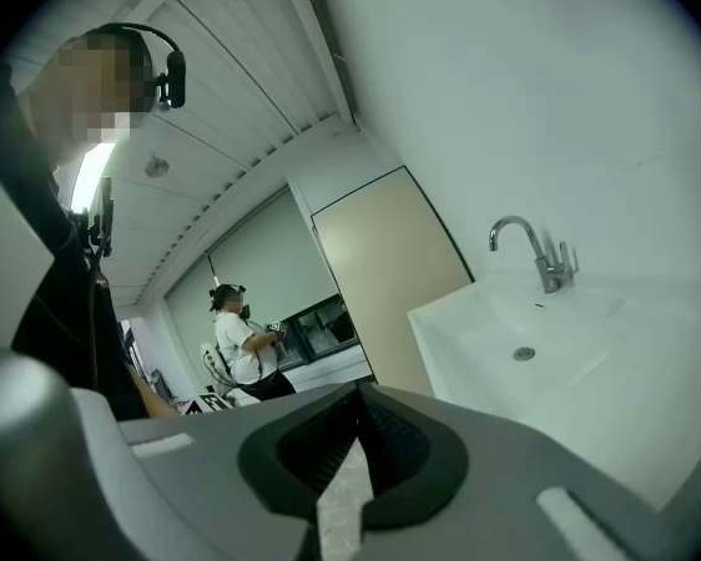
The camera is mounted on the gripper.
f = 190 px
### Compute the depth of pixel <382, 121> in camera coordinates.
That's 1.24 metres.

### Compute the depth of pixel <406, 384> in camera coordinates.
That's 1.16 metres.

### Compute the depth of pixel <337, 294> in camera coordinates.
That's 2.22 metres.

